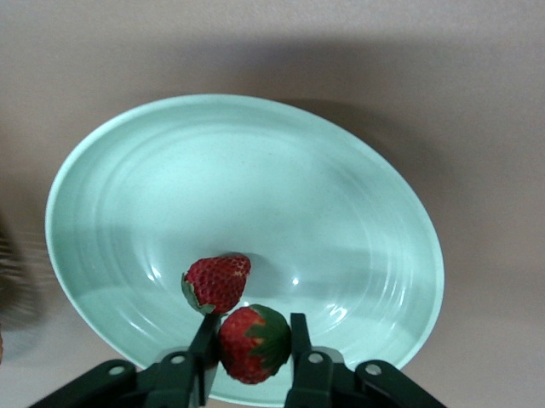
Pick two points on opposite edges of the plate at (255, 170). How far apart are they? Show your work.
Real size ~ 17.9 cm
Edge pixels: (46, 230), (435, 231)
Size in the image = sqrt((435 - 46)**2 + (231 - 230)**2) = 389 px
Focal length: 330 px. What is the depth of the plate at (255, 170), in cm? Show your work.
Depth = focal length * real size / size in the image = 330 * 17.9 / 389 = 15.2 cm
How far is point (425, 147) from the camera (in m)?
0.142
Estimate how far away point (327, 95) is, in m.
0.137
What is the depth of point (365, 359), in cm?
18.9
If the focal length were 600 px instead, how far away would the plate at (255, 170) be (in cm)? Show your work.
Depth = focal length * real size / size in the image = 600 * 17.9 / 389 = 27.6 cm
